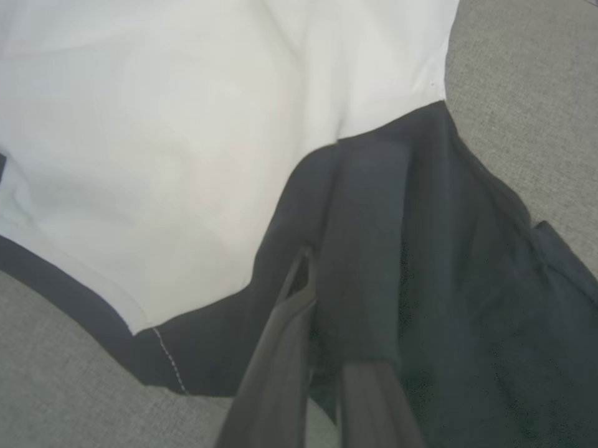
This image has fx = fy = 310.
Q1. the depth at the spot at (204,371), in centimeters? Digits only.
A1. 13.7

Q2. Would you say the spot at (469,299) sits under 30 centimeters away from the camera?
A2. Yes

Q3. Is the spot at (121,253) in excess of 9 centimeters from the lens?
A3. Yes

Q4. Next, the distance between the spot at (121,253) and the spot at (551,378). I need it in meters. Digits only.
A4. 0.211

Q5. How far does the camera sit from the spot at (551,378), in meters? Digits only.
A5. 0.131

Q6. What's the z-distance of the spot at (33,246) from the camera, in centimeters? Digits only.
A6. 15.5

